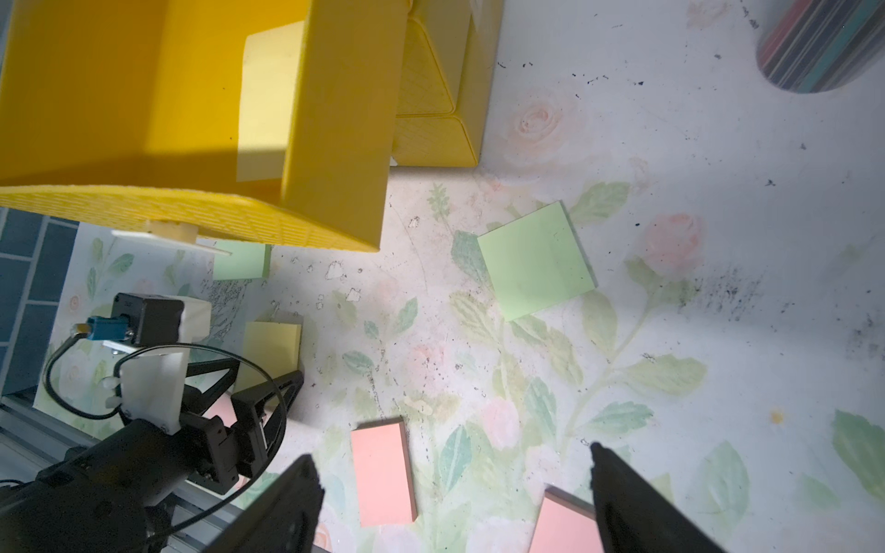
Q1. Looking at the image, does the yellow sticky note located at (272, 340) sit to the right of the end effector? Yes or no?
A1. No

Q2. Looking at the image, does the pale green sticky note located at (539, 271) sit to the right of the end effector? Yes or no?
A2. Yes

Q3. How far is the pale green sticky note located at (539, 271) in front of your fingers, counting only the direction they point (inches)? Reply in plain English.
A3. The remaining forward travel before the fingers are even with the pale green sticky note located at (539, 271) is 7.2 in.

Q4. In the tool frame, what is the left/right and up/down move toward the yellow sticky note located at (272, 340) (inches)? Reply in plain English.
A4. In the gripper's frame, pointing the fingers straight at the yellow sticky note located at (272, 340) calls for a shift of 7.4 in to the left and 4.2 in down.

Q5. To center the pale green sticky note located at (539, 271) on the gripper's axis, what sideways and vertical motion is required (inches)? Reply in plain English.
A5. To line the gripper up with the pale green sticky note located at (539, 271) in its own frame, it should move 3.0 in to the right and 0.8 in down.

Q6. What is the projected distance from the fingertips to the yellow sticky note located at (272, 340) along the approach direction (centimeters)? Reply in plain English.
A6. Only counting the approach direction, the yellow sticky note located at (272, 340) is forward of the fingertip plane by 20.8 cm.

